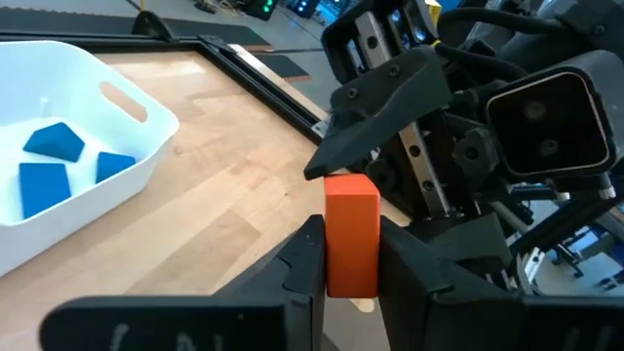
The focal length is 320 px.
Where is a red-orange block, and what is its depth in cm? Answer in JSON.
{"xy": [352, 234], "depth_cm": 8.8}
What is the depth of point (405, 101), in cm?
14.6
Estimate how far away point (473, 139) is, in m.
0.158
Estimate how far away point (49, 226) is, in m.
0.213
